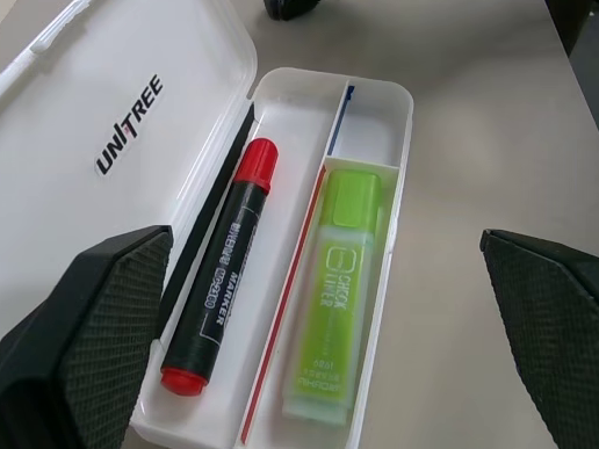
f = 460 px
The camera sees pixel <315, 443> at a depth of 163 mm.
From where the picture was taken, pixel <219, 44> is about 226 mm away.
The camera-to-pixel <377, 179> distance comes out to 212 mm.
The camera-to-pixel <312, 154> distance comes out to 231 mm.
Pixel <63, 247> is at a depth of 151 mm.
